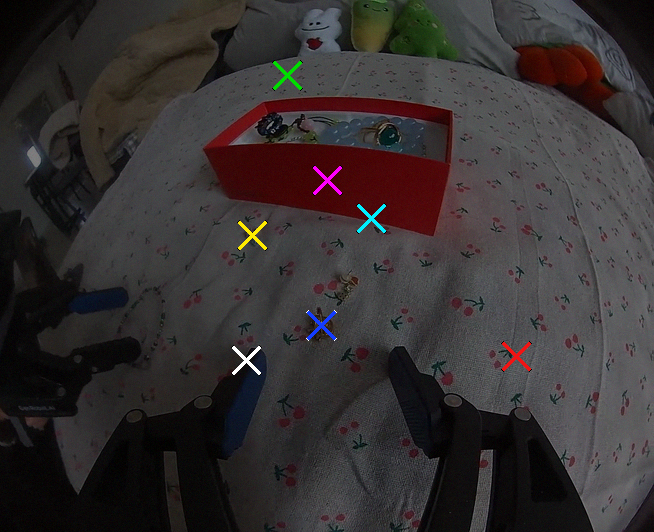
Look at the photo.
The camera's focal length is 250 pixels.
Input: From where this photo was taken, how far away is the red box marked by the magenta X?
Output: About 14.9 cm.
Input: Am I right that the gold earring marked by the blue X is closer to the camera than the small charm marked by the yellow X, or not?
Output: Yes.
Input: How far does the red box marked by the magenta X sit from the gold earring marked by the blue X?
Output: About 8.9 cm.
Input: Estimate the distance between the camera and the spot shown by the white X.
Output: About 10.4 cm.
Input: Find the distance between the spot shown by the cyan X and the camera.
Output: About 16.2 cm.
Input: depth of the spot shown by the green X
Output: About 33.6 cm.
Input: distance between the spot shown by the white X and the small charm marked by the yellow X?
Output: About 10.1 cm.
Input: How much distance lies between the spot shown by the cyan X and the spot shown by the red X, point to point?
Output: About 12.4 cm.
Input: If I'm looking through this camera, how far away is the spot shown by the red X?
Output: About 10.1 cm.
